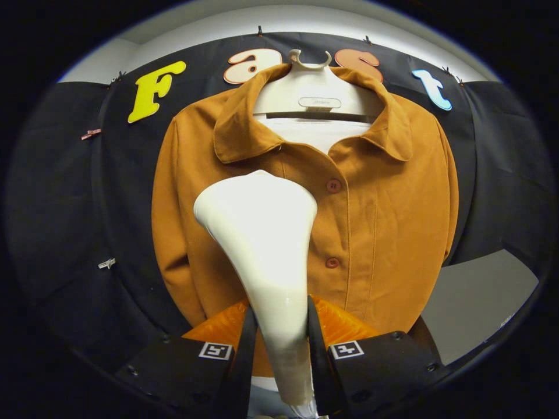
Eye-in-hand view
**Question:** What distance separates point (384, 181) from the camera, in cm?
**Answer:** 18.2 cm.

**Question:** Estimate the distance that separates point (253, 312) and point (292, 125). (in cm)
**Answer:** 18.9 cm.

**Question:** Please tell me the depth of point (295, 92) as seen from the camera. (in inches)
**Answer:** 7.0 in.

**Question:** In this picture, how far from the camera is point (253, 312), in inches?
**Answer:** 4.3 in.

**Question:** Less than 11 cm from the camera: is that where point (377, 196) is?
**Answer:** No.

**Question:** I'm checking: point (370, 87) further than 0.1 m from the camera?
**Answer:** Yes.

